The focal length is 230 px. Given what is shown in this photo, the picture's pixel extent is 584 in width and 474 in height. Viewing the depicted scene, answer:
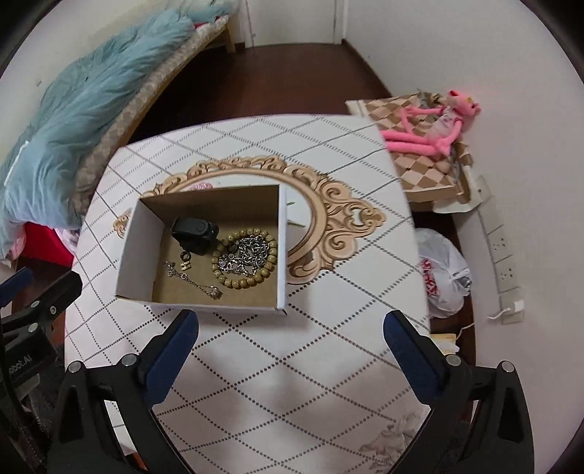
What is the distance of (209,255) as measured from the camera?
26.3 cm

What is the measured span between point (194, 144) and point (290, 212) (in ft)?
0.75

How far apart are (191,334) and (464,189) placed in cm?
77.2

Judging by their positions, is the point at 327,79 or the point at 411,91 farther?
the point at 327,79

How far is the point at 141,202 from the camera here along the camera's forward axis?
8.82 inches

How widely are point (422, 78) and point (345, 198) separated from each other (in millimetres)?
893

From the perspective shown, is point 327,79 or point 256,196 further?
point 327,79

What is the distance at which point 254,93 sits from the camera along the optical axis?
111.8cm

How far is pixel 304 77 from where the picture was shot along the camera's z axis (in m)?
1.19

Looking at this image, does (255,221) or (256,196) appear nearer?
(256,196)

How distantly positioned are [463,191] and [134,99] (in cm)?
111.0

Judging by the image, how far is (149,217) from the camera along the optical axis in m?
0.24

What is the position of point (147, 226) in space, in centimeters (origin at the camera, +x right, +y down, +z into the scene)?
(-17.8, -2.7, 23.9)

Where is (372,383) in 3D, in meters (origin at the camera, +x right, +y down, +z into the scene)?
(0.090, 0.148, 0.201)

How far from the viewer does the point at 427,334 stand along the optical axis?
8.51 inches

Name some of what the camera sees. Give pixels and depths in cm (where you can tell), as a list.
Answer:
- open cardboard box (281, 252): 18.6 cm
- thin necklace (190, 279)
- patterned table (329, 357): 21.6 cm
- wooden bead bracelet (252, 279)

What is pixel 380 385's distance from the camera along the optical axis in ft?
0.66

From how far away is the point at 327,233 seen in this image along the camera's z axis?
0.883 ft
